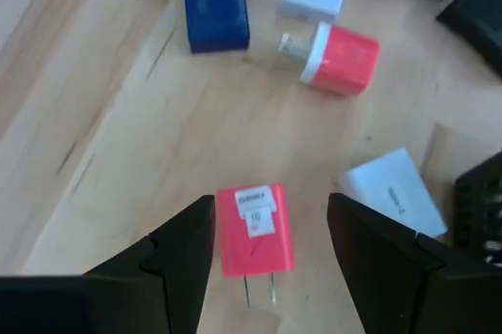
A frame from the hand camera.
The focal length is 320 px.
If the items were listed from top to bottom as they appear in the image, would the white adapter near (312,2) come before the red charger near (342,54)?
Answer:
Yes.
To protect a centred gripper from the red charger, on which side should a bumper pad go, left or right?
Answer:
Right.
